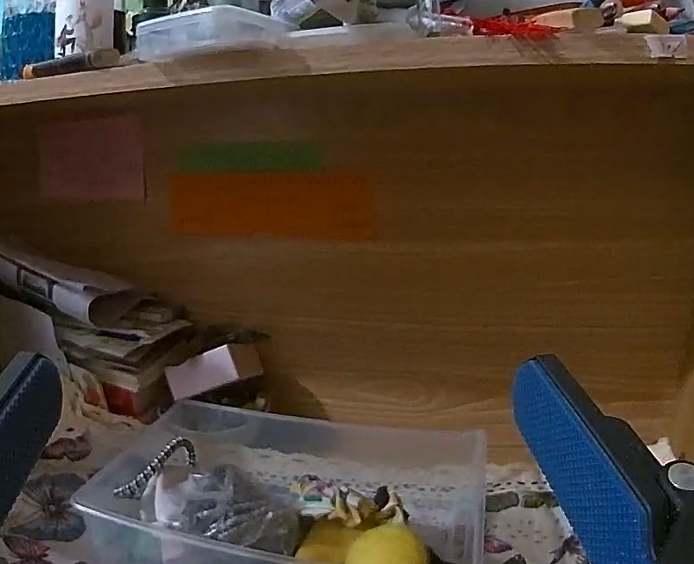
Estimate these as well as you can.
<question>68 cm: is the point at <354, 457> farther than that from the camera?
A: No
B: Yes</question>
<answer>A: No</answer>
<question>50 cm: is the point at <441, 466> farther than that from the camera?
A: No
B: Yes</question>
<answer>A: No</answer>
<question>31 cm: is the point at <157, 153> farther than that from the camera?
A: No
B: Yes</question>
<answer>B: Yes</answer>
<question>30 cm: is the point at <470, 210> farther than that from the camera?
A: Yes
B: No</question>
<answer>A: Yes</answer>
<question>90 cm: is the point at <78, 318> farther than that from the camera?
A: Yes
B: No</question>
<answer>B: No</answer>
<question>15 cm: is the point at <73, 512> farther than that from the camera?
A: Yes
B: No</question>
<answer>A: Yes</answer>
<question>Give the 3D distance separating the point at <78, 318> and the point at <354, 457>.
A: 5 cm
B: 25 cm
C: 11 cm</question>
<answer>B: 25 cm</answer>
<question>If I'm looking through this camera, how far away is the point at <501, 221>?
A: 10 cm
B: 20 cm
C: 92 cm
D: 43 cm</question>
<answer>D: 43 cm</answer>
